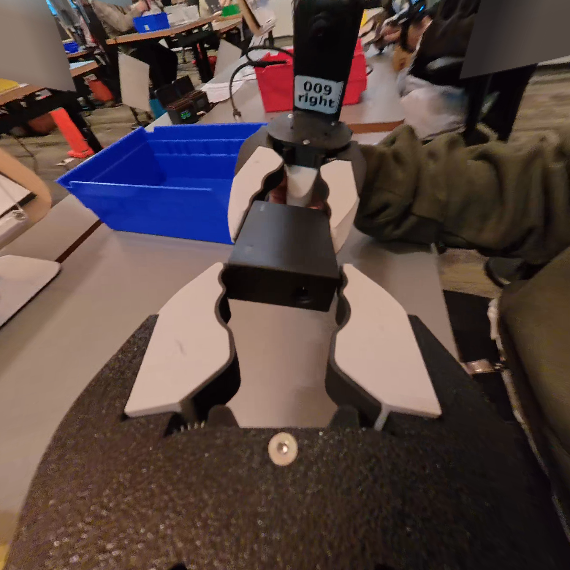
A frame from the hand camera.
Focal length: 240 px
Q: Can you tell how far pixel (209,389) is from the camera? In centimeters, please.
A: Estimated at 6.5 centimeters.
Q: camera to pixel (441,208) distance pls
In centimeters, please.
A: Depth: 27.3 centimeters.
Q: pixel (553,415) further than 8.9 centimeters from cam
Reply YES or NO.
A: YES
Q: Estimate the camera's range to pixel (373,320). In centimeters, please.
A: The depth is 8.6 centimeters.
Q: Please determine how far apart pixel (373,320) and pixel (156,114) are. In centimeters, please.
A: Straight line: 391.8 centimeters.
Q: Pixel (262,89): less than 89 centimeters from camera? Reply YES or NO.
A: YES
